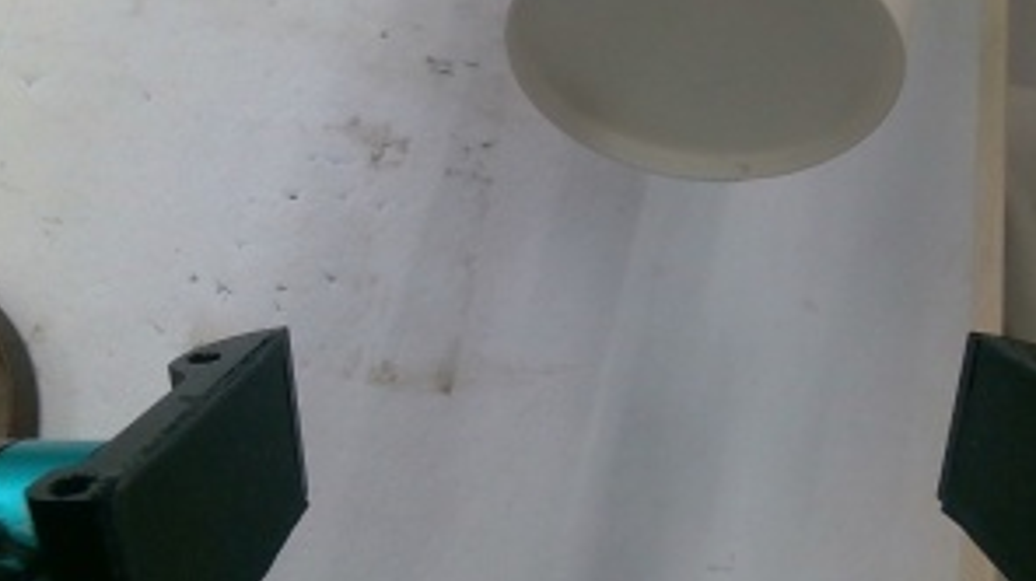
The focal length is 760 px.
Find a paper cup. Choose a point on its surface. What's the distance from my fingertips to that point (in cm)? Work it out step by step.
Where the fingertips would meet: pixel (618, 406), depth ≈ 11.4 cm
Paper cup: pixel (705, 50), depth ≈ 10.2 cm
Ahead = object depth - fingertip depth = 10.2 - 11.4 = -1.2 cm
Right of the fingertips ≈ 1.1 cm
Down from the fingertips ≈ -4.9 cm
Total distance = √(ahead² + right² + down²) = √((-1.2)² + 1.1² + (-4.9)²) = 5.2 cm
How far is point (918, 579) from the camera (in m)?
0.19
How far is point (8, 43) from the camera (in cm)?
23.1
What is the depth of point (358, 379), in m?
0.21
